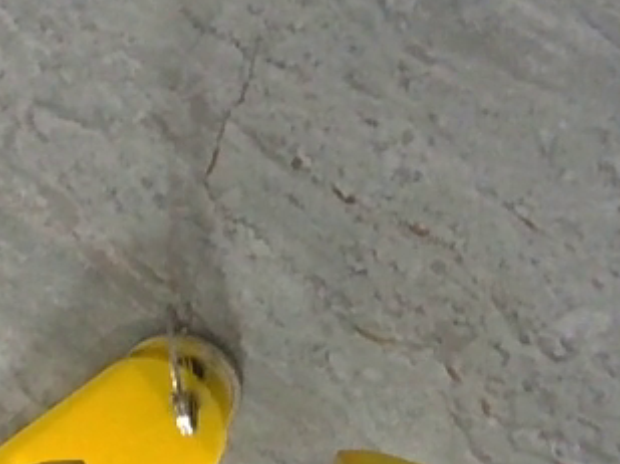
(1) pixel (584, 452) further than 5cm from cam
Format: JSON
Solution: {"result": true}
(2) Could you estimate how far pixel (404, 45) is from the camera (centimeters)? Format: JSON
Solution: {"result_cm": 10.2}
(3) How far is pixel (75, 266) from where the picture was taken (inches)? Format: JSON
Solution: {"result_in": 4.5}
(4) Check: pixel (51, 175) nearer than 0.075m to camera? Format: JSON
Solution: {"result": false}
